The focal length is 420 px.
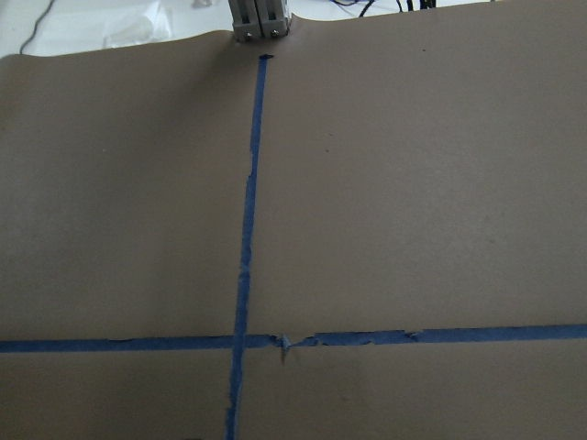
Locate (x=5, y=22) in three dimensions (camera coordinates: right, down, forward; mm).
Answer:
(-594, -403, 863)

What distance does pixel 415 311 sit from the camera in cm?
32.3

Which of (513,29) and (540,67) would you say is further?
(513,29)

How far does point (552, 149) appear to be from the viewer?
382mm

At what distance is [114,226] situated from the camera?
40.9 centimetres

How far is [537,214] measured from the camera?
0.350 metres

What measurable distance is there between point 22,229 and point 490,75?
0.503 m

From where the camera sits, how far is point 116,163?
0.454 m

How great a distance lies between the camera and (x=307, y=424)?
0.292 m

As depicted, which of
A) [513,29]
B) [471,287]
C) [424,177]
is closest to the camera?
[471,287]

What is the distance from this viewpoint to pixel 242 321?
1.111 feet

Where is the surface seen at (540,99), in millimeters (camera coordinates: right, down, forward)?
(242, -117, 416)

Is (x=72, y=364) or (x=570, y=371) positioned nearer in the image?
(x=570, y=371)

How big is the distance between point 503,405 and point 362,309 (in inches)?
4.43

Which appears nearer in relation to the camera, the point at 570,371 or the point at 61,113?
the point at 570,371

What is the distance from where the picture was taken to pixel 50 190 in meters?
0.447

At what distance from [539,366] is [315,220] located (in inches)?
7.89

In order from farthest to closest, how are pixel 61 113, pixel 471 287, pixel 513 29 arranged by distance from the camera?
pixel 61 113, pixel 513 29, pixel 471 287

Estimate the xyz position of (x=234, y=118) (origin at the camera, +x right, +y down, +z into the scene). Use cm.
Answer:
(-6.6, -10.9, 46.4)

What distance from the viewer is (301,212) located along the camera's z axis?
38.6 cm

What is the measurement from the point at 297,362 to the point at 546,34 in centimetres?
43.9

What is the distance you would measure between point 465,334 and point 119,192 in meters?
0.344

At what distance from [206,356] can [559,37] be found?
486 mm
